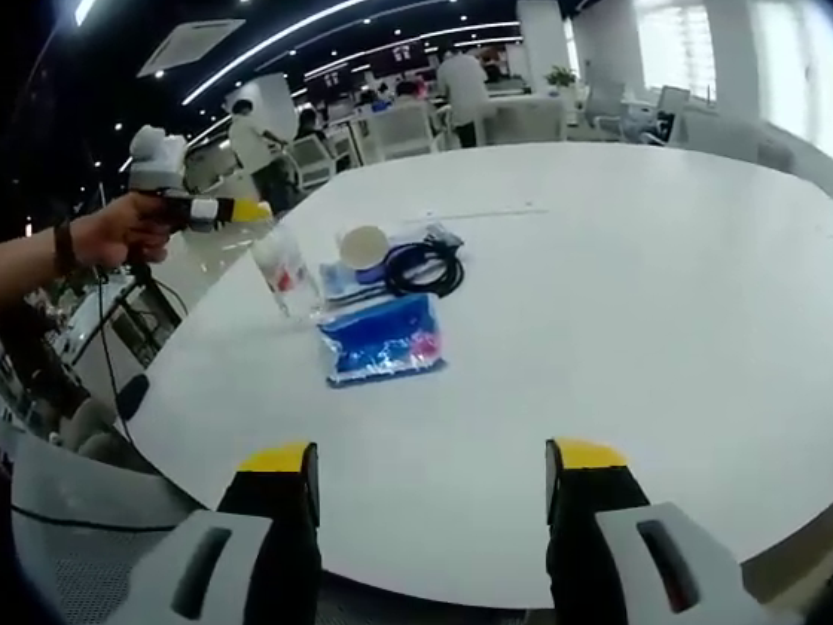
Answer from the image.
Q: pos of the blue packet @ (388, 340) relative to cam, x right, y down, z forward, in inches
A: (-1.6, 1.1, 12.4)
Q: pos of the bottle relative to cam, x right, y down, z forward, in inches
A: (-6.6, -0.9, 14.8)
